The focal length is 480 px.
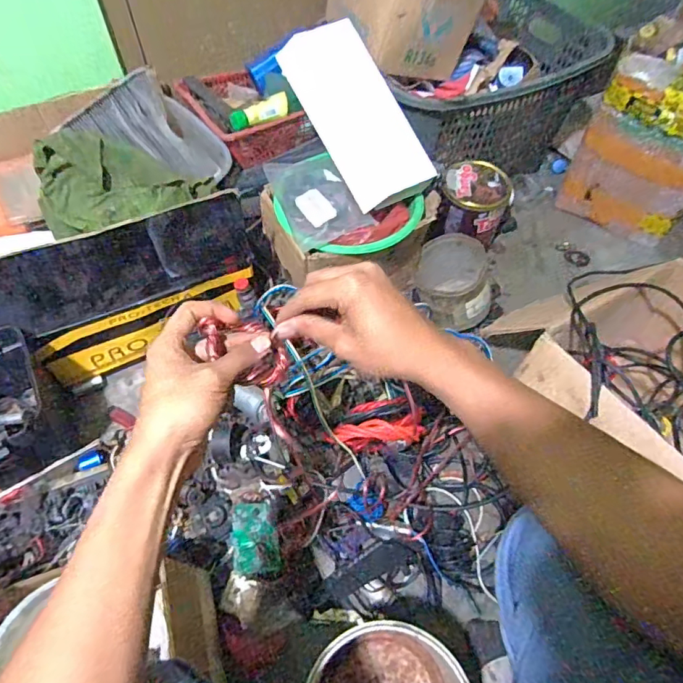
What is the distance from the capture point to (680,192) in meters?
0.943

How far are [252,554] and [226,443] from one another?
0.558 feet

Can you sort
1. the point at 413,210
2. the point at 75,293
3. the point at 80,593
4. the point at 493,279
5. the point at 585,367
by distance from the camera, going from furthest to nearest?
the point at 493,279 > the point at 413,210 > the point at 75,293 > the point at 585,367 > the point at 80,593

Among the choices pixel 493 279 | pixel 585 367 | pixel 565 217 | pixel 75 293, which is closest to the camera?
pixel 585 367

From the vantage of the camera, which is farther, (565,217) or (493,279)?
(565,217)

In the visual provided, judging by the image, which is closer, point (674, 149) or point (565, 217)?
point (674, 149)

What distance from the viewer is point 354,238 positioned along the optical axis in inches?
32.92

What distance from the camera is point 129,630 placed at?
0.289 m

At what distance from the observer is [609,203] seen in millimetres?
1034

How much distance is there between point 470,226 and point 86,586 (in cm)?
90.0

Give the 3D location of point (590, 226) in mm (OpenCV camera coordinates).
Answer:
(560, -259, 1082)

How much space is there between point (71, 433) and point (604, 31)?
129.4cm

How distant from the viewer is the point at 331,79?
0.845m

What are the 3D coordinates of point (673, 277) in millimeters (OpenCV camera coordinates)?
(541, -104, 785)

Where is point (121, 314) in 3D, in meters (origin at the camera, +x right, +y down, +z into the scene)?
(-0.384, -0.048, 0.843)

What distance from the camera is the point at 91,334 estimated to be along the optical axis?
0.844 metres

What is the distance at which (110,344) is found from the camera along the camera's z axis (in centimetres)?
90.3

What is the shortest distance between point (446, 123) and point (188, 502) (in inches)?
31.62

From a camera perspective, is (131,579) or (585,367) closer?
(131,579)

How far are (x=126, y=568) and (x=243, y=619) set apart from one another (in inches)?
17.85

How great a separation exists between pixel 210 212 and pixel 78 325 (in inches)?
11.40

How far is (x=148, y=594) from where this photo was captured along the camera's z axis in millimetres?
307

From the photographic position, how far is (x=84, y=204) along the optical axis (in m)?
0.758
